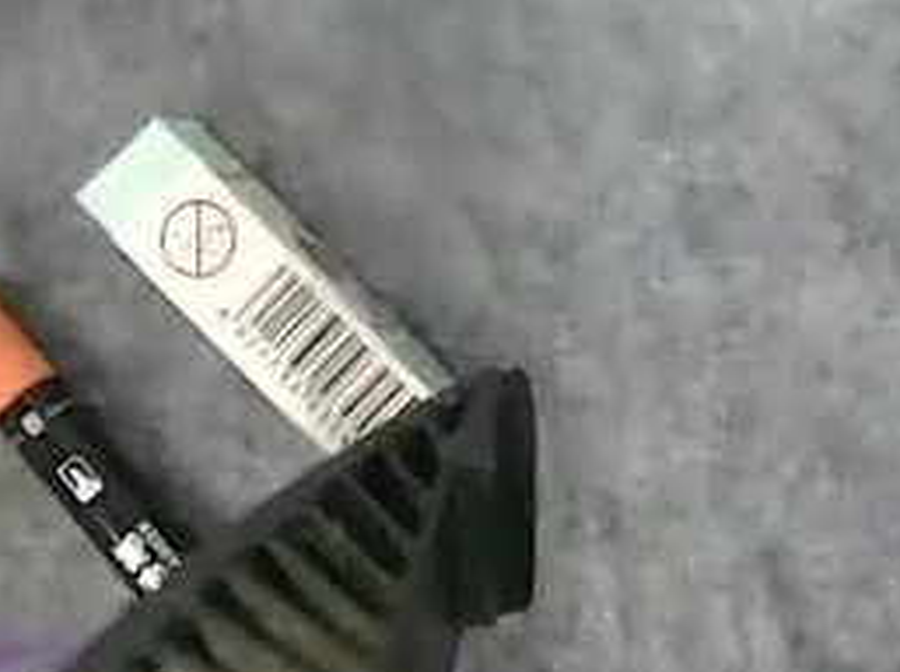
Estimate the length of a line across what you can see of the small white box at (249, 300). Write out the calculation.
True size ≈ 1.9 cm
Edge pixels: (210, 340), (312, 238)
Apparent size = √((312 − 210)² + (340 − 238)²) = 144 px
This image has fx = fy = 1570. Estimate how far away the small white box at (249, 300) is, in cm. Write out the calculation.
Distance from the camera = focal length × true size ÷ apparent size = 1570 × 1.9 ÷ 144 = 20.7 cm
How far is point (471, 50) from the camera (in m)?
0.220
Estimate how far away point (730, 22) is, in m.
0.217
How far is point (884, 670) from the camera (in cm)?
20.9
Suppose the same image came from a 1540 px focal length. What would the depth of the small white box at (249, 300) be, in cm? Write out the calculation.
Distance from the camera = focal length × true size ÷ apparent size = 1540 × 1.9 ÷ 144 = 20.3 cm
